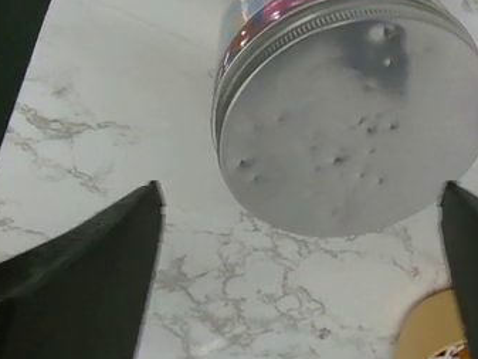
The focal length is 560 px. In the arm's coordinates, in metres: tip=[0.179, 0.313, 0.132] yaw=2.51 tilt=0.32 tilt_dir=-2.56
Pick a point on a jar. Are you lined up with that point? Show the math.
Jar: at (352, 124)
Going straight down, the gripper lands at: (292, 162)
Error right in the picture: about 0.018 m
Error up in the picture: about 0.012 m
Picture right, in the arm's axes = (cos(yaw), sin(yaw)) = (cos(2.51), sin(2.51)) = (-0.807, 0.590)
Picture up, in the arm's axes = (-sin(yaw), cos(yaw)) = (-0.590, -0.807)
Move = error right * picture right + error up * picture up = 0.018 * (-0.807, 0.590) + 0.012 * (-0.590, -0.807) = (-0.022, 0.001) m
Goal = tip + move = (0.179, 0.313) + (-0.022, 0.001) = (0.157, 0.314) m
Distance to move = sqrt((-0.022)^2 + 0.001^2) = 0.022 m
Lined up (within 0.02 m)? 0.022 >= 0.02, so no
